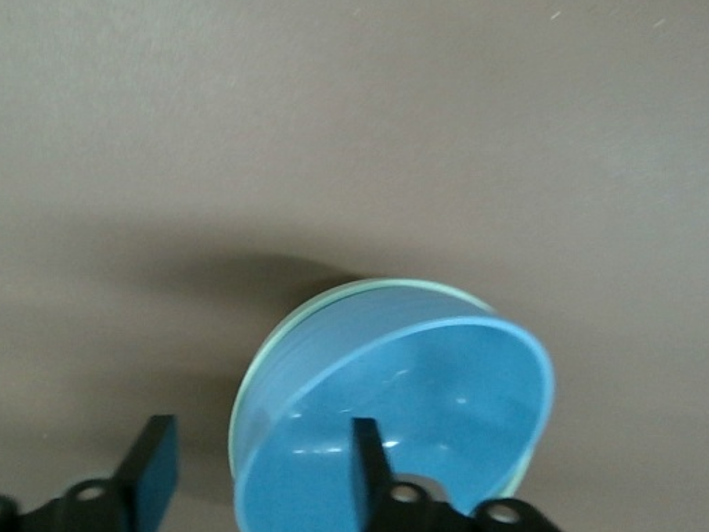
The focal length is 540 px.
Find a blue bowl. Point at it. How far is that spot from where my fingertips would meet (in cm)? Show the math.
Where the fingertips would meet: pixel (262, 445), depth ≈ 16.4 cm
Blue bowl: pixel (413, 355), depth ≈ 26.4 cm
Forward = object depth - fingertip depth = 26.4 - 16.4 = 10.0 cm
Right of the fingertips ≈ 6.8 cm
Down from the fingertips ≈ -0.7 cm
Total distance = √(forward² + right² + down²) = √(10.0² + 6.8² + (-0.7)²) = 12.1 cm
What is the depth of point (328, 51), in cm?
24.7
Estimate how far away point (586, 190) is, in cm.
27.9
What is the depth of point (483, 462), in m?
0.235
